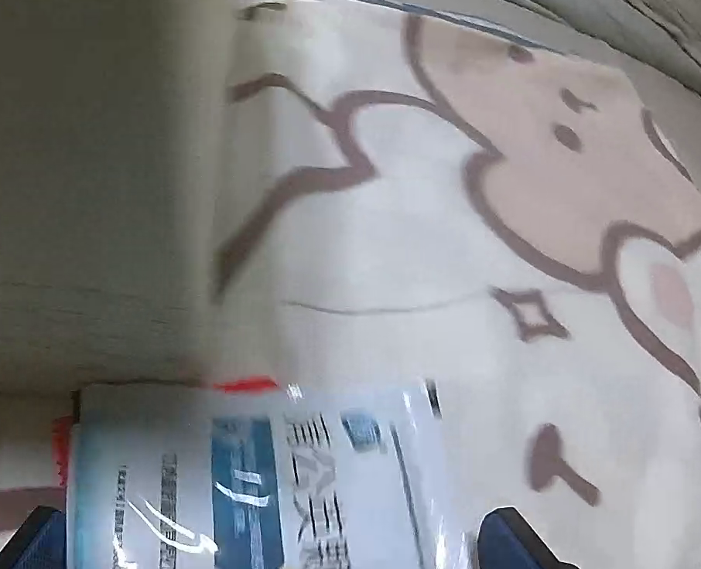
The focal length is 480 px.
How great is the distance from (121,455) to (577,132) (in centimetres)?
31.8

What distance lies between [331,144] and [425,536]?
15.8 cm

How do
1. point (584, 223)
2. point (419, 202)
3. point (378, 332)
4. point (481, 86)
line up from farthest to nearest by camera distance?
point (481, 86), point (584, 223), point (419, 202), point (378, 332)

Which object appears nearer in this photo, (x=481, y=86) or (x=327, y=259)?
(x=327, y=259)

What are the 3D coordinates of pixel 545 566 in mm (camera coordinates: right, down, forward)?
(42, 53, 78)

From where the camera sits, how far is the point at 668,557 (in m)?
0.125

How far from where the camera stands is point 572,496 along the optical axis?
0.430 ft

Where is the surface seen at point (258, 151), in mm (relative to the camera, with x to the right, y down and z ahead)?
(-35, -53, 181)

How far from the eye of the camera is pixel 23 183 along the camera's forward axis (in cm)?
5.2

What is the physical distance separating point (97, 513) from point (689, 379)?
0.234m

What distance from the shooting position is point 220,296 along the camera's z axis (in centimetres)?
14.1

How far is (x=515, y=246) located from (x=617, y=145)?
0.581ft

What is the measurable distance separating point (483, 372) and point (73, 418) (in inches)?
4.88

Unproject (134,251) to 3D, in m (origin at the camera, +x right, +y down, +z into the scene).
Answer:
(-0.033, -0.006, 0.070)

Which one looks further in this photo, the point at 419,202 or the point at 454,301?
the point at 419,202

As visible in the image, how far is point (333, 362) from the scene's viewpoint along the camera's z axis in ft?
0.451

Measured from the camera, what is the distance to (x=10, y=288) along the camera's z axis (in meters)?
0.070

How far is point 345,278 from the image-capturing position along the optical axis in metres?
0.158

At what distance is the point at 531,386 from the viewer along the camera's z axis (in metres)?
0.153

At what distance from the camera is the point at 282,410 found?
11.4cm

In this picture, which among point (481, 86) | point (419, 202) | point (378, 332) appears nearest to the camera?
point (378, 332)

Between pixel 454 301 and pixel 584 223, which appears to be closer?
pixel 454 301

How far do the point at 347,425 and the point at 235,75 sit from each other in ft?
0.592
